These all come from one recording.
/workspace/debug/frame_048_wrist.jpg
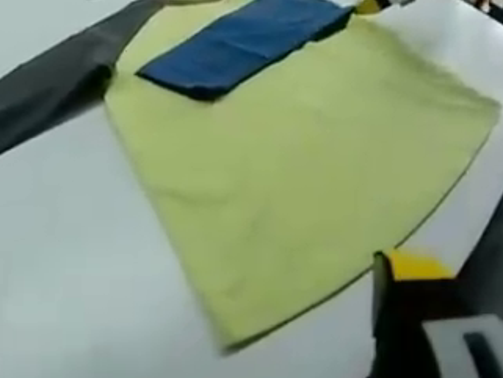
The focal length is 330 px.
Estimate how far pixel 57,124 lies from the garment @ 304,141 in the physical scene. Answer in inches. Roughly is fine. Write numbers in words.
eight inches
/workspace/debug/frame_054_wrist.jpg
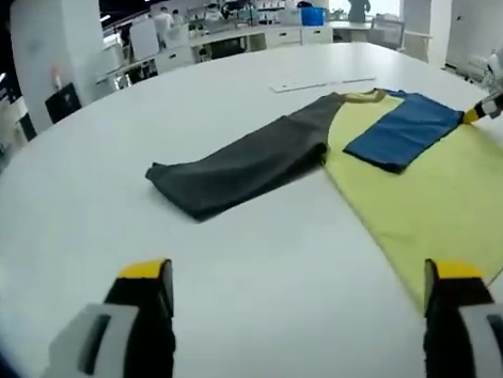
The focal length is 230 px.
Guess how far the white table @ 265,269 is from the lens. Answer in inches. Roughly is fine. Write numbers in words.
eight inches
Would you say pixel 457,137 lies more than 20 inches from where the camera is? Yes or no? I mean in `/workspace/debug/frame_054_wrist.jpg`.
no
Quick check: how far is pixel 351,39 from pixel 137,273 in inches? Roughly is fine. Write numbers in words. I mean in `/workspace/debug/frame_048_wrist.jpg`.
fourteen inches
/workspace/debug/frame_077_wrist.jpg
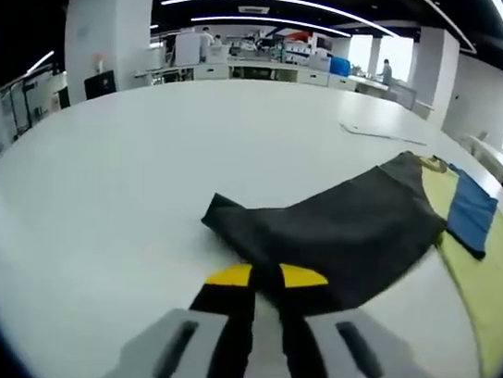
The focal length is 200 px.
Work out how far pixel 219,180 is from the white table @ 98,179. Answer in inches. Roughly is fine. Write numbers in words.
seven inches
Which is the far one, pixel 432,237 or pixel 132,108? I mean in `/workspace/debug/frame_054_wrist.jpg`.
pixel 132,108
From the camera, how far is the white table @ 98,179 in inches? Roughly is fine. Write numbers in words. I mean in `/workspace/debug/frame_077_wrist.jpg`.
eight inches
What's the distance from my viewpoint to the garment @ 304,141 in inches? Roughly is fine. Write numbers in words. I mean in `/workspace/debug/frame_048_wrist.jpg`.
ten inches
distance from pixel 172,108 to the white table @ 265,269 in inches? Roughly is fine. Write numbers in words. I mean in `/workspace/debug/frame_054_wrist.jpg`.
nineteen inches
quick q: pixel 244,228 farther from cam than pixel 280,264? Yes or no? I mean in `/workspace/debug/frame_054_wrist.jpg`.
yes
